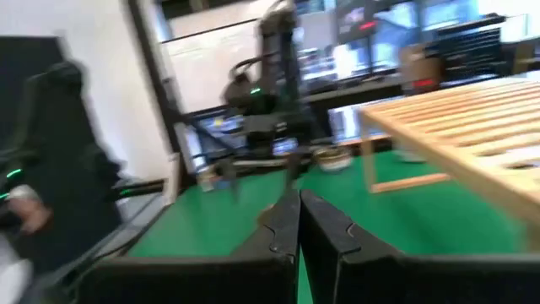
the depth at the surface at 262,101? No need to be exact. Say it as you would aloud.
fifty centimetres
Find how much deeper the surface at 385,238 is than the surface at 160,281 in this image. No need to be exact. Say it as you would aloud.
thirty-seven centimetres
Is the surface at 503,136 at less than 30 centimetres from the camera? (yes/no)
yes
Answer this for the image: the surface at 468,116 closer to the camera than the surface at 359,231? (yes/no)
no
